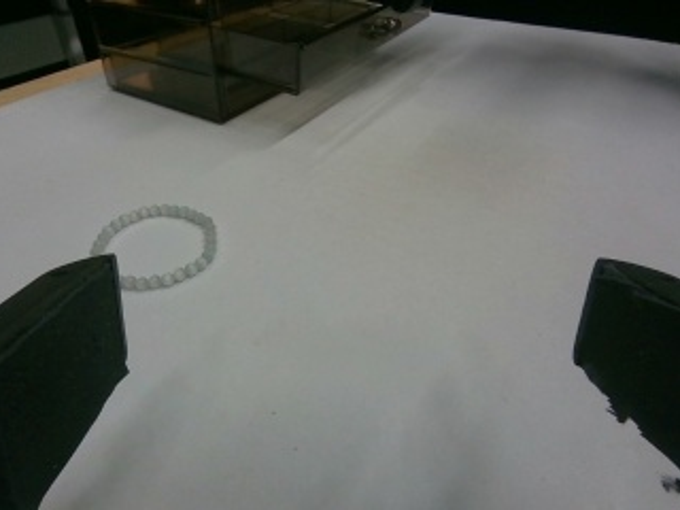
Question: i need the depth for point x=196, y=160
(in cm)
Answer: 29.2 centimeters

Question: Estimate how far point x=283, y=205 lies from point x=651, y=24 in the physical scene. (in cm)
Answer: 52.5 centimeters

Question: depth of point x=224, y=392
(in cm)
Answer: 16.4 centimeters

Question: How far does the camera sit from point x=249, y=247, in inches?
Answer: 9.0 inches

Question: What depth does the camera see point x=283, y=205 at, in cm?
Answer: 25.7 centimeters

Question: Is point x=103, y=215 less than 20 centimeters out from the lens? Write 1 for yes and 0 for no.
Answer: 0

